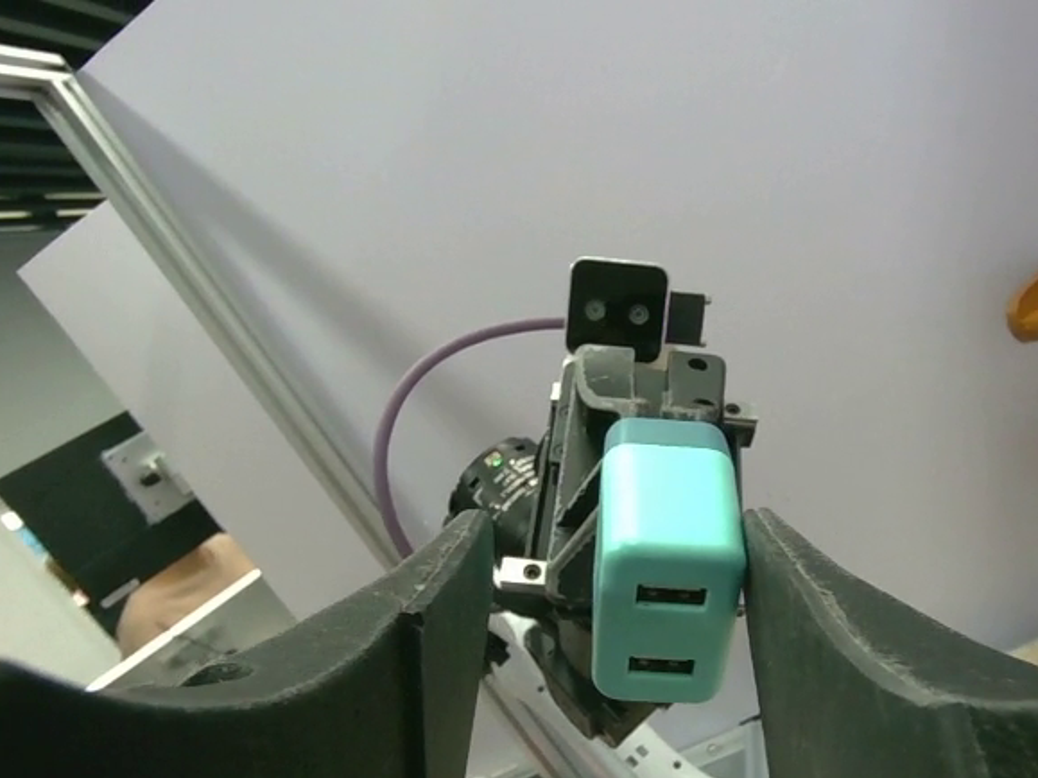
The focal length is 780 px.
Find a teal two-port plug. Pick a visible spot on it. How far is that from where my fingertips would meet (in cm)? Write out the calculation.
Where the fingertips would meet: at (617, 522), depth ≈ 15.0 cm
Teal two-port plug: at (671, 560), depth ≈ 13.5 cm
Ahead = object depth - fingertip depth = 13.5 - 15.0 = -1.5 cm
Right of the fingertips ≈ 0.9 cm
Down from the fingertips ≈ 0.5 cm
Total distance = √(ahead² + right² + down²) = √((-1.5)² + 0.9² + 0.5²) = 1.8 cm
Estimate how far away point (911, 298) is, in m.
0.68
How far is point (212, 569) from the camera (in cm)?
147.3
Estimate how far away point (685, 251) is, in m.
0.69
